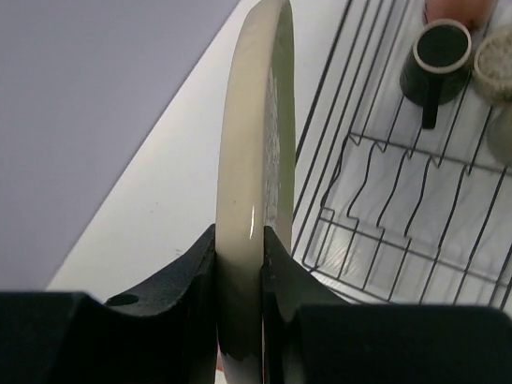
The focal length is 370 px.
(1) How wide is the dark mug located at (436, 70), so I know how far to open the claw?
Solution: 0.090 m
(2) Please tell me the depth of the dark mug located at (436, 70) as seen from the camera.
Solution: 0.336 m
